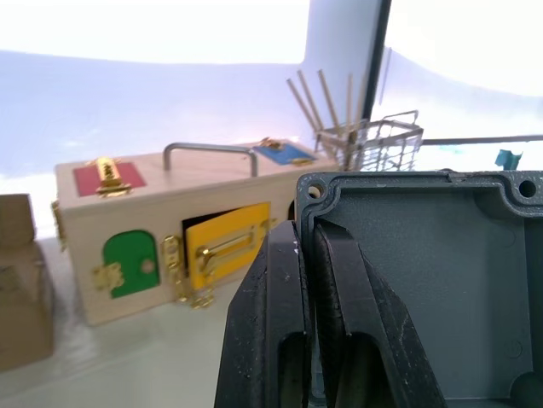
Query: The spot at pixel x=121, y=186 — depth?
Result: Approximately 31.5 cm.
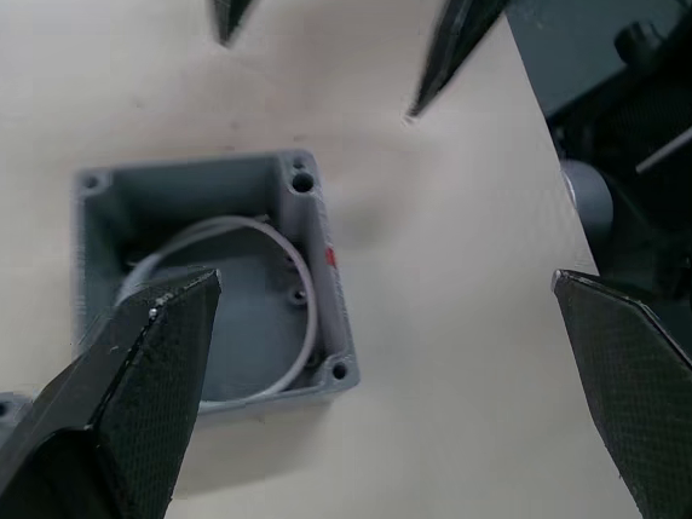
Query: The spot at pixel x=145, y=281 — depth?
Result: Approximately 15.8 cm.
